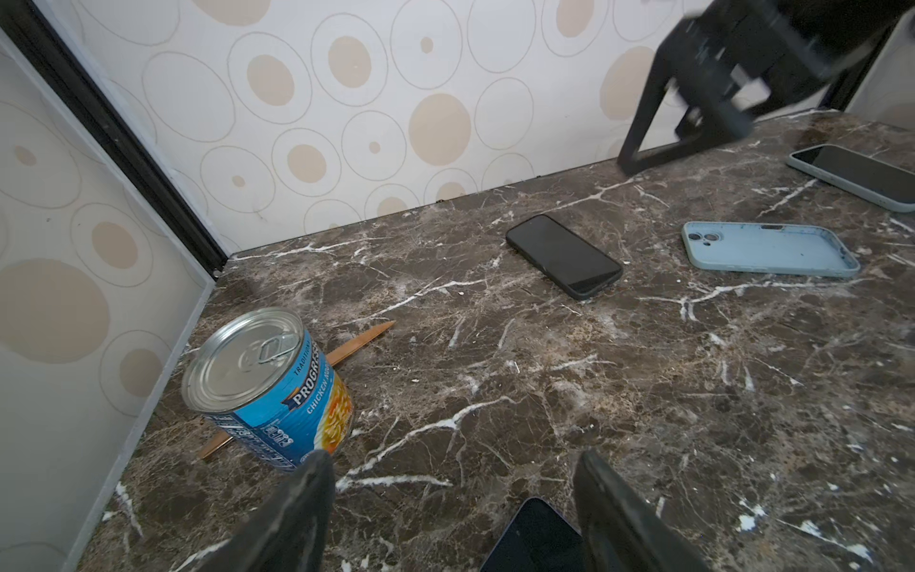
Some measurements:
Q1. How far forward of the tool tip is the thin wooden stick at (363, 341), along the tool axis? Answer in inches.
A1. 9.5 in.

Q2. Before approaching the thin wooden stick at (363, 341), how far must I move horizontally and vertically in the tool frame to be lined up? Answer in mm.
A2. 99 mm to the left, 131 mm down.

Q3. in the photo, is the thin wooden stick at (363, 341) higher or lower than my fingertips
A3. Higher.

